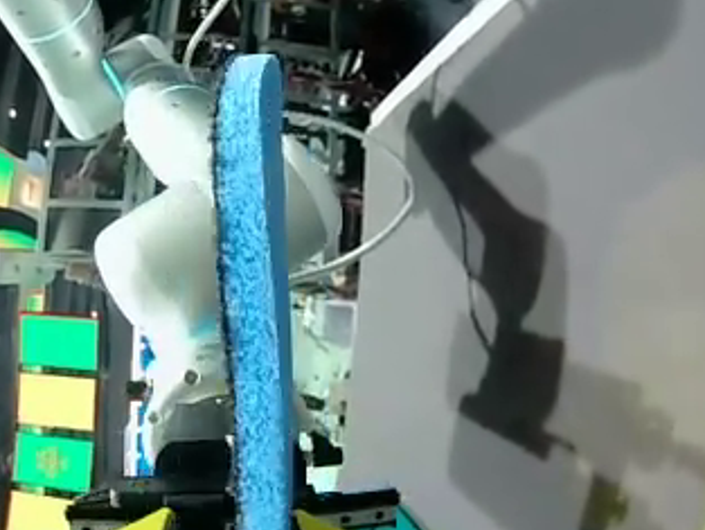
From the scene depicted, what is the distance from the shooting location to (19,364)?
16.942 ft

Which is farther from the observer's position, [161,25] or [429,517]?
[161,25]

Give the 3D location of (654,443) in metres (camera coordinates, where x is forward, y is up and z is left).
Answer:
(0.251, -0.102, -0.204)

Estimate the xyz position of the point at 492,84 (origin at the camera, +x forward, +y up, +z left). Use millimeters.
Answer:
(502, 206, -164)

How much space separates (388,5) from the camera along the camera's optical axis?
2623mm

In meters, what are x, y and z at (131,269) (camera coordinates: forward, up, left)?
(0.294, 0.000, 0.146)

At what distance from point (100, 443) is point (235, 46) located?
5.426 meters

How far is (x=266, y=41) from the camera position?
7.527 ft

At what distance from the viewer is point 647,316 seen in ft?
0.919

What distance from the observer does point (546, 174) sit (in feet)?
1.338

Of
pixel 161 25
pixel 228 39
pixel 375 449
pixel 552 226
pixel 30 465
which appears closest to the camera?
pixel 552 226

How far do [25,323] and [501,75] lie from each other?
6.618 metres

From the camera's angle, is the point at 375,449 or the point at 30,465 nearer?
the point at 375,449

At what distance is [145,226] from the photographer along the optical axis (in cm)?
30.0

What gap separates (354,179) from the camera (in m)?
2.522

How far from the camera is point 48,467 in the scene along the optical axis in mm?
5012

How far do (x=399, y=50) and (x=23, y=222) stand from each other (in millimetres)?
4973

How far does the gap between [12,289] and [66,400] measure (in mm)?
1740

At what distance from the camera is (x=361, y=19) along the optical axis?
251.0 cm

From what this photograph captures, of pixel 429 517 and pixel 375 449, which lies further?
pixel 375 449

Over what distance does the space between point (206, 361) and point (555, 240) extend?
302mm

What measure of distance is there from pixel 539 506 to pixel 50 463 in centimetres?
670.8

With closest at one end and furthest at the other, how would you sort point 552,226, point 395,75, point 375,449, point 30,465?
point 552,226 → point 375,449 → point 395,75 → point 30,465
